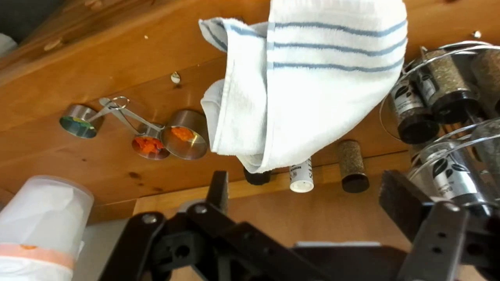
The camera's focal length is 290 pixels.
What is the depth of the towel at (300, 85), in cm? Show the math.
Real size ≈ 23.1 cm
Edges: (209, 88), (394, 82)
Size in the image = √((394 - 209)² + (88 - 82)²) = 185 px
Distance from the camera = focal length × real size / size in the image = 290 × 23.1 / 185 = 36.2 cm
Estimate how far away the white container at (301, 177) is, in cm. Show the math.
Real size ≈ 3.7 cm
Edges: (290, 177), (312, 175)
Size in the image = √((312 - 290)² + (177 - 175)²) = 22 px
Distance from the camera = focal length × real size / size in the image = 290 × 3.7 / 22 = 48.8 cm
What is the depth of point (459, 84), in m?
0.321
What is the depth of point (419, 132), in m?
0.353
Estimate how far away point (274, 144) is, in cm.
36.2
